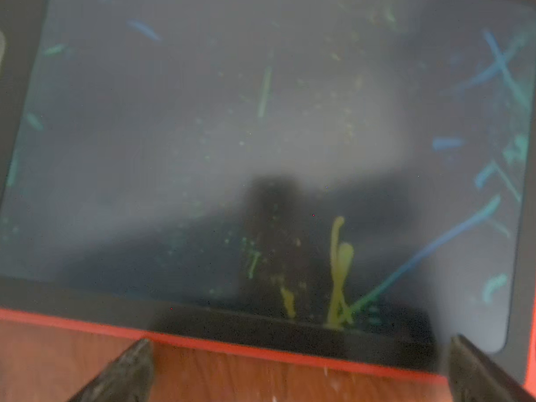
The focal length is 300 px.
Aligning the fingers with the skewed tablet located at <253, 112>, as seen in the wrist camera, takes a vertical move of 6.1 cm up.
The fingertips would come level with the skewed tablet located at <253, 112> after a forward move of 3.8 cm.
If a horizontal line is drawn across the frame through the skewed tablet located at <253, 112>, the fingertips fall below it.
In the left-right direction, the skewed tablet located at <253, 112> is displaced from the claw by 1.7 cm to the left.
